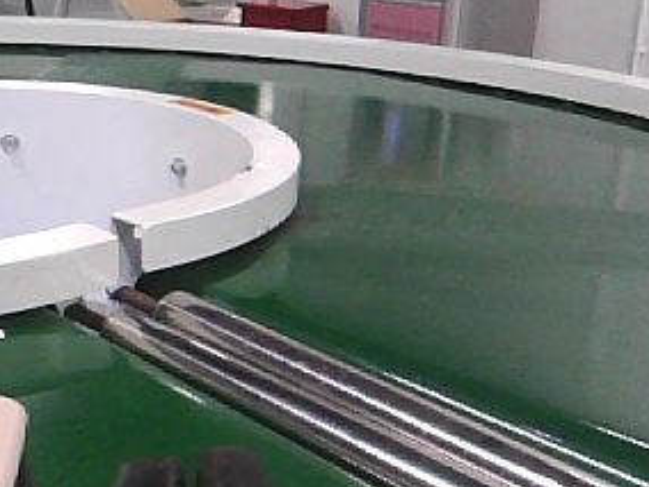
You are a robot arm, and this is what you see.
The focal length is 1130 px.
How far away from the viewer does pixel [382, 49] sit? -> 155.2 centimeters
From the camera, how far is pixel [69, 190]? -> 113.9 centimeters
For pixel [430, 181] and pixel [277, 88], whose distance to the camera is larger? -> pixel [277, 88]
